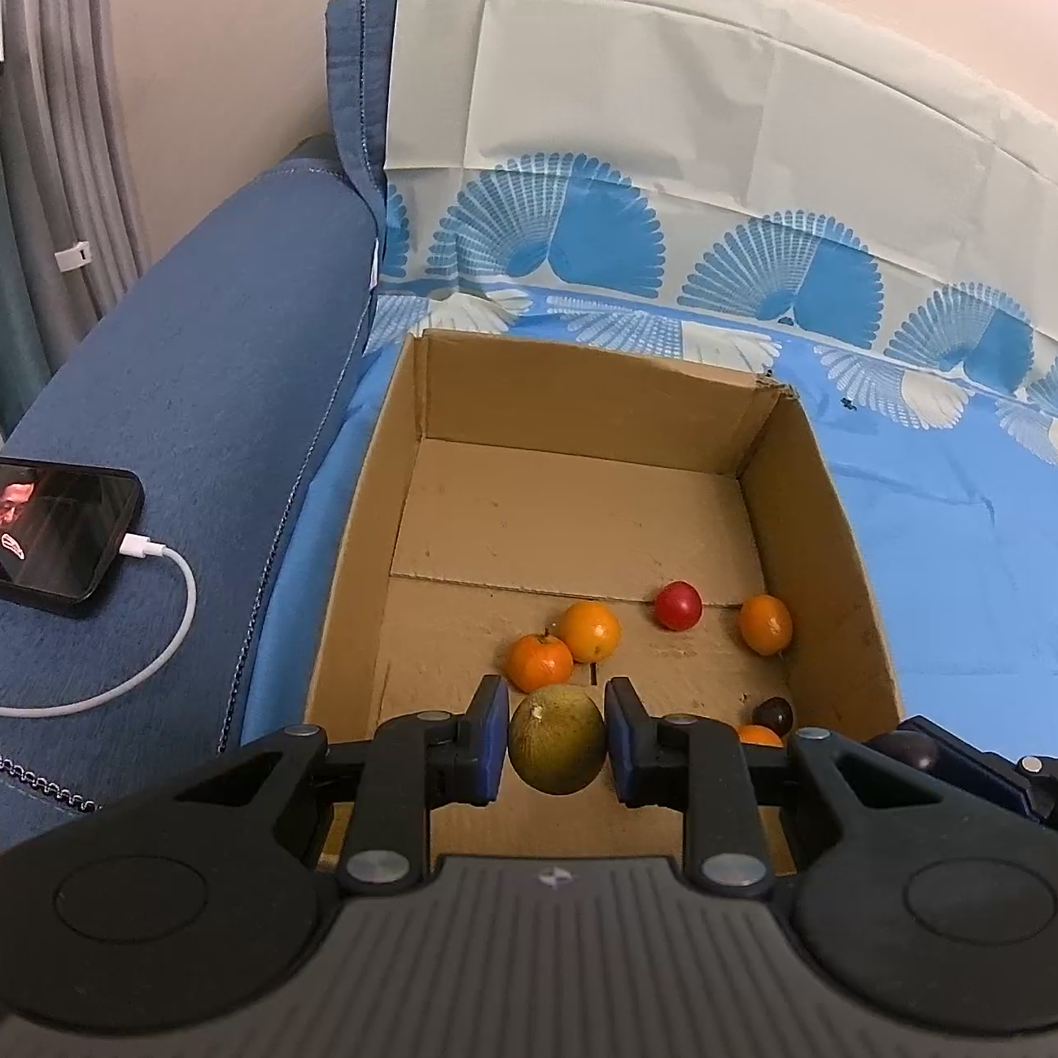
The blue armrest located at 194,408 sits 30.5cm from the camera.
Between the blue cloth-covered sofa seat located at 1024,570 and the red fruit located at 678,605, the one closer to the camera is the red fruit.
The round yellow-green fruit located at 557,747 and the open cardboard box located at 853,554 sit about 26.8cm from each other.
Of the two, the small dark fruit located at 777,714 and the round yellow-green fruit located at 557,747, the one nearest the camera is the round yellow-green fruit.
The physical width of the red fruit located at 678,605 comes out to 3.4cm.
